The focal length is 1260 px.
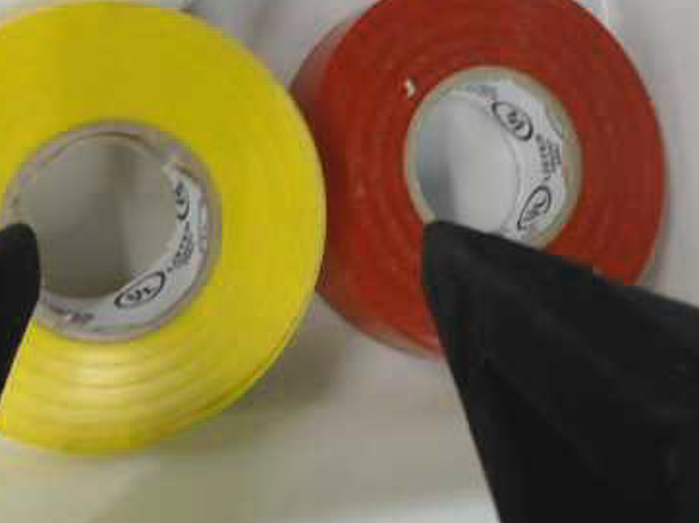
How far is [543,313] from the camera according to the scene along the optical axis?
11.5cm

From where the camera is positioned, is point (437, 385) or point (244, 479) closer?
point (244, 479)

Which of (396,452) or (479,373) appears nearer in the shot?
(479,373)

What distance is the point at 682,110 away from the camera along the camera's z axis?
0.857 feet

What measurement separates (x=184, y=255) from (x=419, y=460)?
2.11 inches

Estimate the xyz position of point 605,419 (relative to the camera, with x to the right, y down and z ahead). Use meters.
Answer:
(0.020, 0.012, 0.100)

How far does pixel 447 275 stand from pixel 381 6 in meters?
0.09

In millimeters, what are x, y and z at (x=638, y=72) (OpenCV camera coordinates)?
(55, -36, 244)

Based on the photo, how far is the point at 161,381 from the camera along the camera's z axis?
202mm

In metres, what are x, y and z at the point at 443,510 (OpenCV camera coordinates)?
(0.015, 0.040, 0.204)

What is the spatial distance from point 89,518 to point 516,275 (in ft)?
0.32

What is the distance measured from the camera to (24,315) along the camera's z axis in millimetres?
151

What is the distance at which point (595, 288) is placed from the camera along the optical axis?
0.12m

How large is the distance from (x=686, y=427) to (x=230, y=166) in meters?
0.12

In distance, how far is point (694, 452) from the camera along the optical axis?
0.278 feet

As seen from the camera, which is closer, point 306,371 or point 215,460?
point 215,460

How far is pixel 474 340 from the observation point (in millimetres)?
140

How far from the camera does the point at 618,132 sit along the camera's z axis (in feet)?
0.79

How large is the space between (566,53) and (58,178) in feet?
0.32

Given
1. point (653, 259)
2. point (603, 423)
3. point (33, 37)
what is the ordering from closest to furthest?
point (603, 423)
point (33, 37)
point (653, 259)

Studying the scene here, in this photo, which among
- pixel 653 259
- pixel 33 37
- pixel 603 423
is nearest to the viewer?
pixel 603 423

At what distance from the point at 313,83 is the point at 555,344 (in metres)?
0.12

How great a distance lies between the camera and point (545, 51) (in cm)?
23.7
